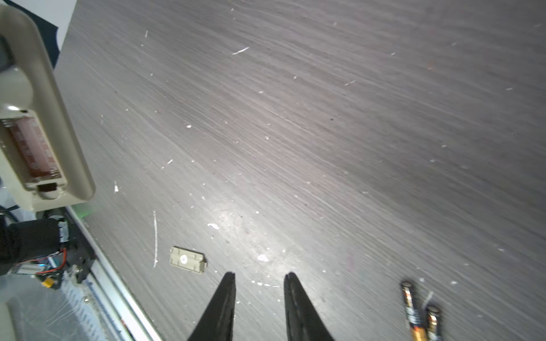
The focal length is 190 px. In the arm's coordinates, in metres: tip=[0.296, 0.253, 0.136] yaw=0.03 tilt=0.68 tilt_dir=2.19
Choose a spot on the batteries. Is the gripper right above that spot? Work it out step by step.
Batteries: pixel (413, 313)
Spot straight below the gripper: (304, 231)
Gap right in the picture ≈ 0.092 m
Gap up in the picture ≈ -0.055 m
Picture right, in the arm's axes = (cos(yaw), sin(yaw)) = (cos(0.03), sin(0.03)) = (1.000, 0.030)
Picture up, in the arm's axes = (-sin(yaw), cos(yaw)) = (-0.030, 1.000)
Move = gap right · picture right + gap up · picture up = 0.092 · (1.000, 0.030) + (-0.055) · (-0.030, 1.000) = (0.094, -0.052) m
Goal = tip + move = (0.296, 0.253) + (0.094, -0.052) = (0.390, 0.201) m
Distance to move = √(0.094² + (-0.052)²) = 0.107 m
Lined up (within 0.02 m)? 0.107 ≥ 0.02, so no
